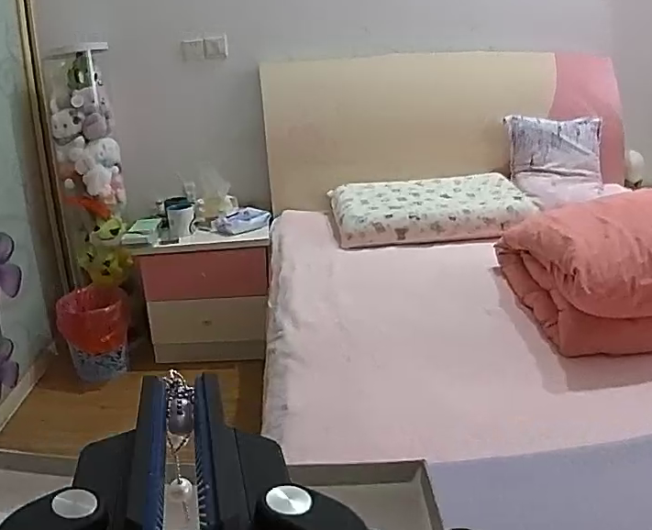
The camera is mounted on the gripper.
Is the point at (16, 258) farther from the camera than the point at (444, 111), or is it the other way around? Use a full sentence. Of the point at (16, 258) and the point at (444, 111), the one farther from the camera is the point at (444, 111).
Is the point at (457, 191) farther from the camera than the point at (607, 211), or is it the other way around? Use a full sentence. Of the point at (457, 191) and the point at (607, 211), the one farther from the camera is the point at (457, 191).
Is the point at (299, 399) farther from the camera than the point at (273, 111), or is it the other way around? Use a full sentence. Of the point at (299, 399) and the point at (273, 111), the one farther from the camera is the point at (273, 111).
